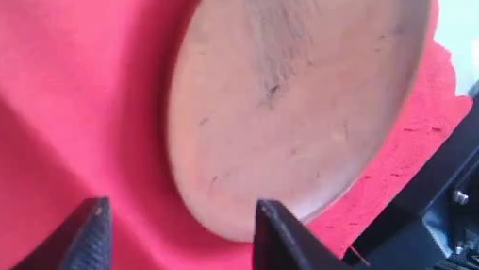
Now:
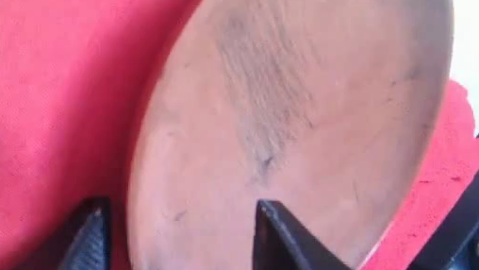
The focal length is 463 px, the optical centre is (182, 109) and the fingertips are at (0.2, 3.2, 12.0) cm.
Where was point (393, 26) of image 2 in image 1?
out of view
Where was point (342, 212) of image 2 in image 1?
[333, 143]
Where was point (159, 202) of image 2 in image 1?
[189, 107]
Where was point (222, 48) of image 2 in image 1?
out of view
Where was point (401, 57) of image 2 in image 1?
[389, 13]
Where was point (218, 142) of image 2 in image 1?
[236, 63]
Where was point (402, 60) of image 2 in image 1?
[390, 17]
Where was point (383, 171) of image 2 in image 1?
[368, 109]
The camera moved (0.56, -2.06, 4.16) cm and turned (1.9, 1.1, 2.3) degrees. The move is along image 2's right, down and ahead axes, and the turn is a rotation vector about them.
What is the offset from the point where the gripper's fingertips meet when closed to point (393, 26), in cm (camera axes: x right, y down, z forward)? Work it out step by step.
Match in image 1: out of view, so can't triangulate
Depth by eye ≈ 16.3 cm
Right of the camera = (x − centre x) × depth / focal length = (393 − 182) × 16.3 / 463 = 7.4 cm
Down from the camera = (y − centre y) × depth / focal length = (26 − 109) × 16.3 / 463 = -2.9 cm
From the fingertips = (right, down, depth) − fingertips = (7.4, -2.9, 16.3) − (0.2, 3.2, 12.0) = (7.2, -6.1, 4.3) cm
Between the fingers? no
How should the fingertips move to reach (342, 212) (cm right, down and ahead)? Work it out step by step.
Match in image 1: (333, 143)
Lens distortion: small
With the camera's turn undone = (333, 143) rotated by (-1.9, -1.1, -2.3) degrees = (325, 152)
Disparity in y = 152 − 212 = -60 px
Pixels from centre = 152 − 109 = 43 px
Depth = (focal length × move down − pixels from centre × move ahead) / disparity = (463 × (-2.06) − 43 × 4.16) / (-60) = (-953.78 − 178.88) / (-60) = -1132.66 / (-60) = 18.9 cm
Right of the camera = (x − centre x) × depth / focal length = (342 − 182) × 18.9 / 463 = 6.5 cm
Down from the camera = (y − centre y) × depth / focal length = (212 − 109) × 18.9 / 463 = 4.2 cm
From the fingertips = (right, down, depth) − fingertips = (6.5, 4.2, 18.9) − (0.2, 3.2, 12.0) = (6.3, 1.0, 6.9) cm
Between the fingers? no
